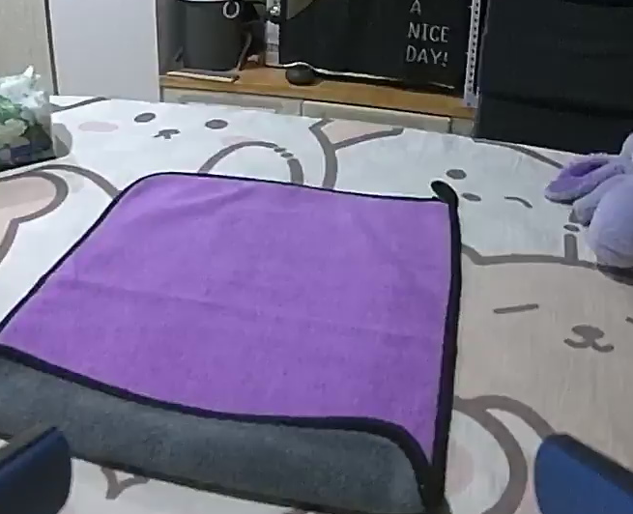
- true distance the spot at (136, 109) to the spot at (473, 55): 62.4 inches
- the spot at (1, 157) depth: 26.2 inches
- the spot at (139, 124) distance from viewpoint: 30.5 inches
